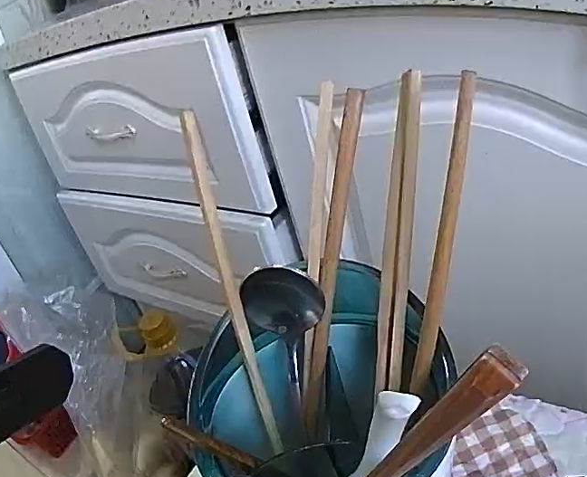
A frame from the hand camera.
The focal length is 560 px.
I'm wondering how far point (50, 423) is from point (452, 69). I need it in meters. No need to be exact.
Around 1.04m, point to point.
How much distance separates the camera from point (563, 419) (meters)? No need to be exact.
It's 0.31m away.
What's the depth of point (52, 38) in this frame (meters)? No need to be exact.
It's about 0.65m away.
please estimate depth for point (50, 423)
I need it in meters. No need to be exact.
It's about 1.06m away.
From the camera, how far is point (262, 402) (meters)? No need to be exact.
Maybe 0.27m.
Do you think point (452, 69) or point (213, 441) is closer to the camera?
Point (213, 441) is closer.
